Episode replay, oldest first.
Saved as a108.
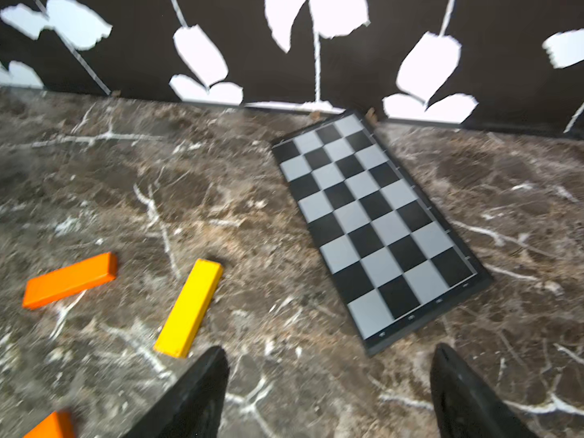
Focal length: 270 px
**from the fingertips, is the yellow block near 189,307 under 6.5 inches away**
no

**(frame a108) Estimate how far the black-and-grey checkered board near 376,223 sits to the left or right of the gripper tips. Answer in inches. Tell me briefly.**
Best guess: 2.2 inches right.

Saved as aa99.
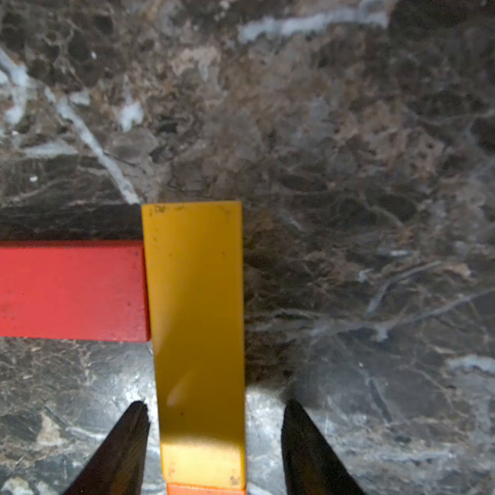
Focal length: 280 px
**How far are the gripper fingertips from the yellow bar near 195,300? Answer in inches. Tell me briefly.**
It's 1.5 inches.

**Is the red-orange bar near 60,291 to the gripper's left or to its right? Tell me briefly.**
Left, I think.

